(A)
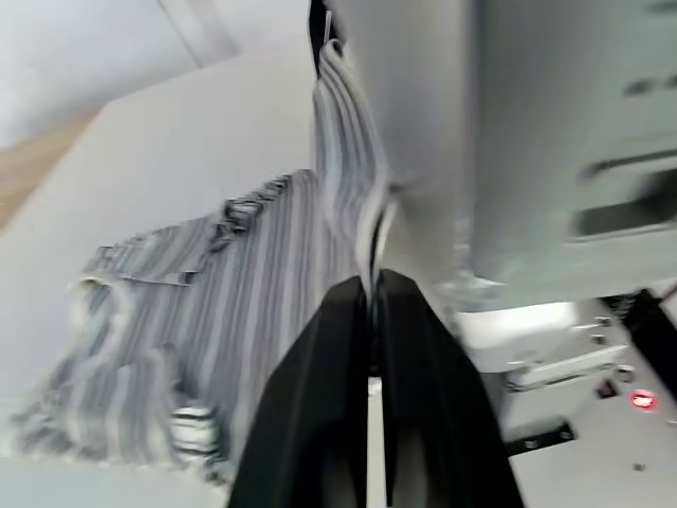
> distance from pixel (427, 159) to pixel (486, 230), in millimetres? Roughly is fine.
28 mm
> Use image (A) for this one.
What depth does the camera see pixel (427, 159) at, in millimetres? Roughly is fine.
99 mm
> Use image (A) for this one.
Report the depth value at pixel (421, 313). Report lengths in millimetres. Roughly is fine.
72 mm
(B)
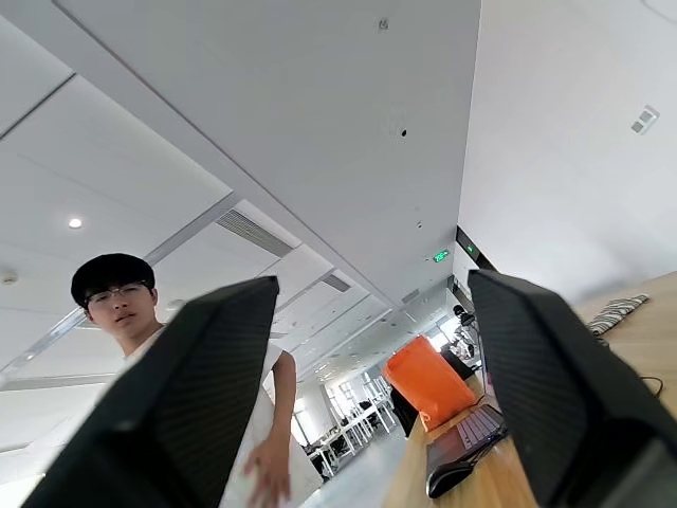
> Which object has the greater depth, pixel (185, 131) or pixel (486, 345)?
pixel (185, 131)
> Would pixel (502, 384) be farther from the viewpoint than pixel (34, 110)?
no
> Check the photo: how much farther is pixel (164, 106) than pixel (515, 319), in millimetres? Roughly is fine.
1156 mm
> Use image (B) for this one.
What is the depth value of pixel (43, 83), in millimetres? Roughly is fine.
1109 mm
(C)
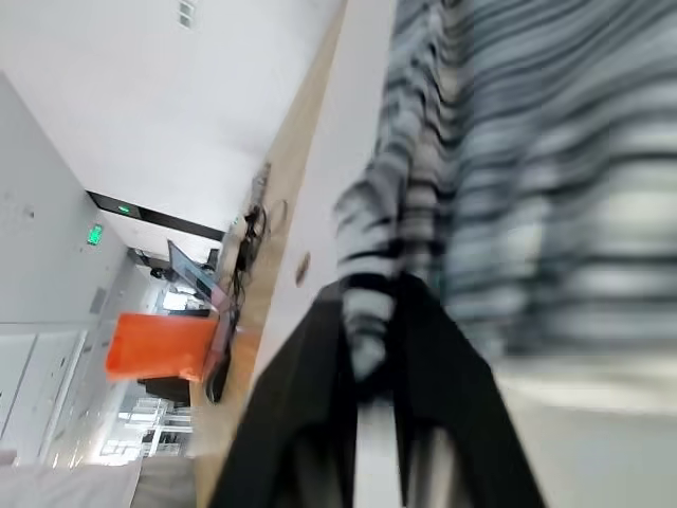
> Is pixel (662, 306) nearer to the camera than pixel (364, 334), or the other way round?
pixel (364, 334)
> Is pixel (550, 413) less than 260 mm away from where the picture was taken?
yes
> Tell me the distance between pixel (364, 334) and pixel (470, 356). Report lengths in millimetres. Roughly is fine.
21 mm
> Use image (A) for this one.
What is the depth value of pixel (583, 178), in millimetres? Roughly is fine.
81 mm
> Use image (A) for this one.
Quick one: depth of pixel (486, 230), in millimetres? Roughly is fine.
95 mm
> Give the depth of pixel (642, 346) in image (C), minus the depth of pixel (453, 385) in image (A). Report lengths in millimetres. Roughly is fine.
53 mm
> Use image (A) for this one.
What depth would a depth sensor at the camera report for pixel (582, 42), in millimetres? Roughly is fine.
61 mm
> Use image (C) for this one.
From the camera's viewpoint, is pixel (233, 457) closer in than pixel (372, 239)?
yes
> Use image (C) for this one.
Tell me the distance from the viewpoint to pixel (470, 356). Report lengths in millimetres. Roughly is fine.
62 mm
